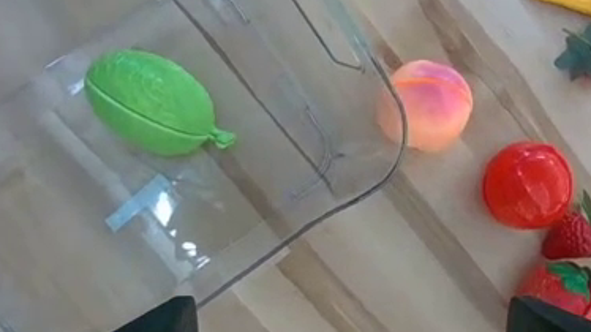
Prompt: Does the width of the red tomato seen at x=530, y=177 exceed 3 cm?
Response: yes

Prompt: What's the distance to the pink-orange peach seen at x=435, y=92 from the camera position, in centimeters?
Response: around 28.8 cm

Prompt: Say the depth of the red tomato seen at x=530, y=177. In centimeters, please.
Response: around 30.5 cm

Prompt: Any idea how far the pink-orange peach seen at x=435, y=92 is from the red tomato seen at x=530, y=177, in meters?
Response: around 0.077 m

